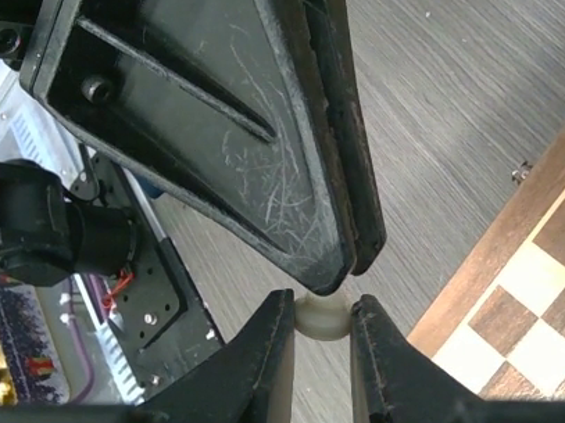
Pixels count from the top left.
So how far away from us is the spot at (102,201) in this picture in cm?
59.2
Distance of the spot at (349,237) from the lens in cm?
13.0
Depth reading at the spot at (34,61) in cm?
14.0
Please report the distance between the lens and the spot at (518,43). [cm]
37.2
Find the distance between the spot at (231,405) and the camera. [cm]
7.6
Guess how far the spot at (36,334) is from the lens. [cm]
61.8
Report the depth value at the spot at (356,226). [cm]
13.4
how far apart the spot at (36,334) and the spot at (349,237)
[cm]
56.5
